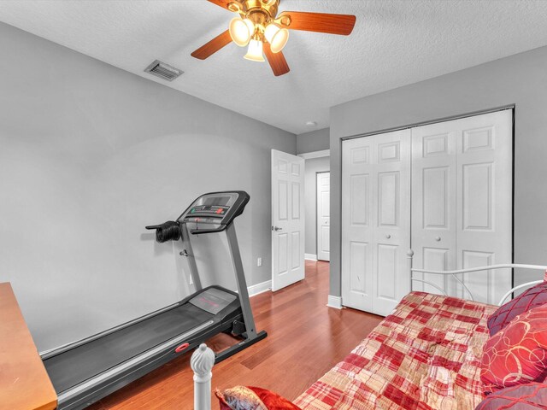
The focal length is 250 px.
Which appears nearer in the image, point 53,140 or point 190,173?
point 53,140

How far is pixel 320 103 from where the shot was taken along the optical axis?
3148 mm

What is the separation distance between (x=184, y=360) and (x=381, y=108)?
3.15m

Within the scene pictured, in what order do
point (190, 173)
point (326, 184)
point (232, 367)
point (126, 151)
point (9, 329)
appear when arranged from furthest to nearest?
point (326, 184) → point (190, 173) → point (126, 151) → point (232, 367) → point (9, 329)

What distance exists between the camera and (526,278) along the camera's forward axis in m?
2.08

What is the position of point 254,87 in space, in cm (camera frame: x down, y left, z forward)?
(-127, 21, 275)

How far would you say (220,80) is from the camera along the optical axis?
2.60 metres

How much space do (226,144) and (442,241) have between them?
8.79 ft

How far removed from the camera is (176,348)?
6.03 ft

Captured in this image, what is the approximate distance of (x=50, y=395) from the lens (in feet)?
2.19

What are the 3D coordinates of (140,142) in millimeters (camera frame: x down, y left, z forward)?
(-622, 1317, 2525)

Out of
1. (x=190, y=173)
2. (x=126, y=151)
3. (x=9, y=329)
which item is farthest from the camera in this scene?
(x=190, y=173)

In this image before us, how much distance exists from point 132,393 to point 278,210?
2582 millimetres

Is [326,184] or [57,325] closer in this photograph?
[57,325]

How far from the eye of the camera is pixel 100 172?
226 cm

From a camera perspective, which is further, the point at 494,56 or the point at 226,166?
the point at 226,166

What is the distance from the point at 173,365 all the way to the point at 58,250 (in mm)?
1303

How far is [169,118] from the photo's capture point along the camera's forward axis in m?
2.75

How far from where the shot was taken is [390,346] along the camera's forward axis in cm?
130

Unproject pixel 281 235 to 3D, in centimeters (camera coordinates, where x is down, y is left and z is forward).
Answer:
(46, -12, 385)

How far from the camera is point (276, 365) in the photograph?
6.70 ft

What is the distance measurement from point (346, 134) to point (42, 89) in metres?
2.91

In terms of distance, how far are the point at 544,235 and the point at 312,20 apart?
7.82 feet
